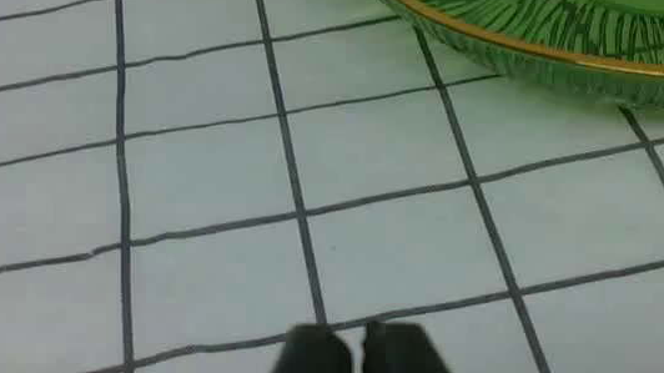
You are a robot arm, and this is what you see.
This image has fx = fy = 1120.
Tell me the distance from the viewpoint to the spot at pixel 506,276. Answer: 28.2 centimeters
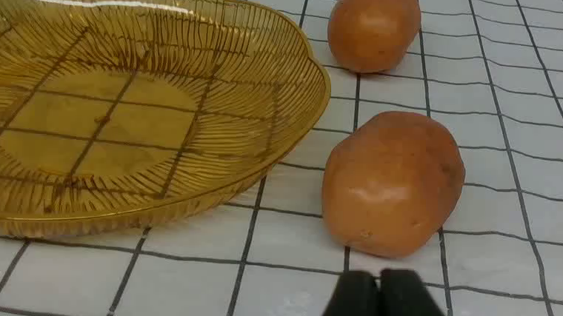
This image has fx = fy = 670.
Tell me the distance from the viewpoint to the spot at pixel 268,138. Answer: 38.8 centimeters
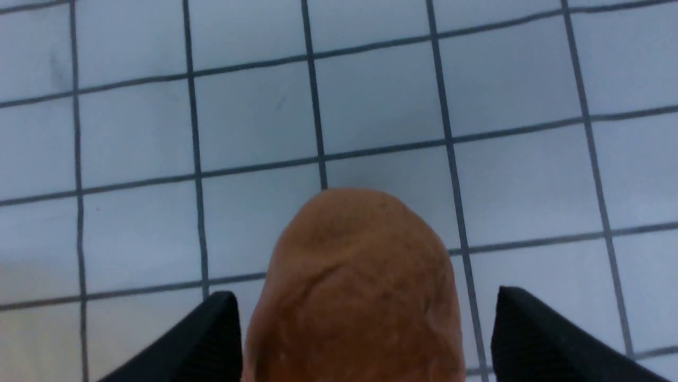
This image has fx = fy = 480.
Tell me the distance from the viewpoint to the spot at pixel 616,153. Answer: 16.7 centimeters
